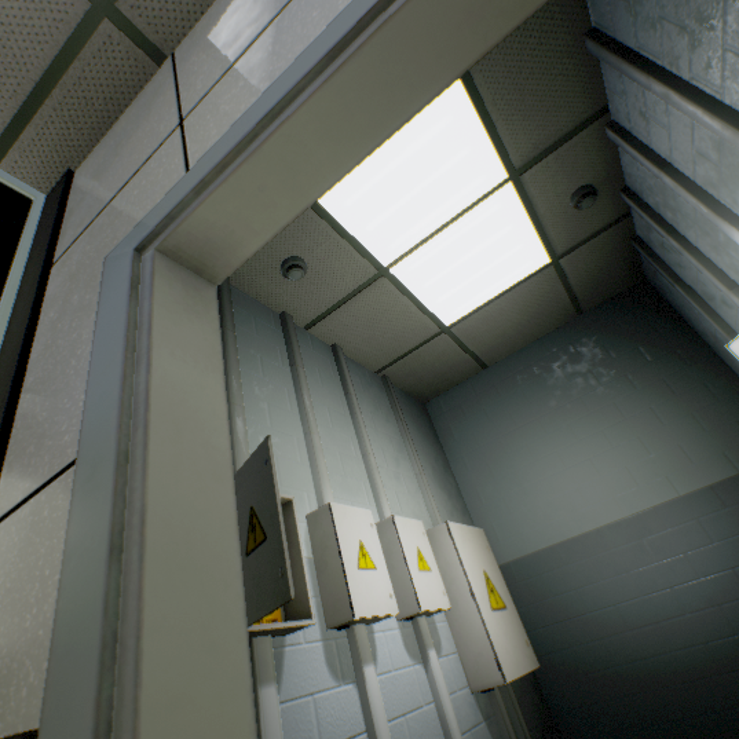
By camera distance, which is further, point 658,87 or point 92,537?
point 658,87

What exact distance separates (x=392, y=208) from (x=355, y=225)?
0.25 m

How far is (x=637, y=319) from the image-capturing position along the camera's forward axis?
13.0ft

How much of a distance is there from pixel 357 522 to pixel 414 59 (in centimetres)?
199

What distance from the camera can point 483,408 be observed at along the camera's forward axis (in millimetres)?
4484

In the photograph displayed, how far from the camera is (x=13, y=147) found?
183 cm

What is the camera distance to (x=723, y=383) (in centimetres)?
350

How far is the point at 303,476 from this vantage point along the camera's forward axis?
2.38 m

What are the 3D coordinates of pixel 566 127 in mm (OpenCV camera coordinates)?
(1129, -1405, 2554)

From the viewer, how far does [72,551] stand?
0.75 metres

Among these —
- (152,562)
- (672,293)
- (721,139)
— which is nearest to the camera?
(152,562)

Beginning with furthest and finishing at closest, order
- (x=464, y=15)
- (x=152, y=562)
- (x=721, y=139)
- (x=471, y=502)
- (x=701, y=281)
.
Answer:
1. (x=471, y=502)
2. (x=701, y=281)
3. (x=721, y=139)
4. (x=464, y=15)
5. (x=152, y=562)

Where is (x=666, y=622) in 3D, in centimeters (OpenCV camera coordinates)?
(203, 173, 323)

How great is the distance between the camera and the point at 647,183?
272 cm

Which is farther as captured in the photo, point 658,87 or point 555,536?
point 555,536

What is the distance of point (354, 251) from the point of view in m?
2.85

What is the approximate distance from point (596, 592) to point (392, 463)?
181 centimetres

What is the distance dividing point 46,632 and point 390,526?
2019 millimetres

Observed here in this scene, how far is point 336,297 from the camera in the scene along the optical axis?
10.4ft

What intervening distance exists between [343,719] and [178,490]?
1551 millimetres

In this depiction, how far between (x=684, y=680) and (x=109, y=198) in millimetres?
4281

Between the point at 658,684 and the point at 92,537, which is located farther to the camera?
the point at 658,684

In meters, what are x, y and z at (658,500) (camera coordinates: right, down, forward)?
(2.15, 0.97, 3.48)
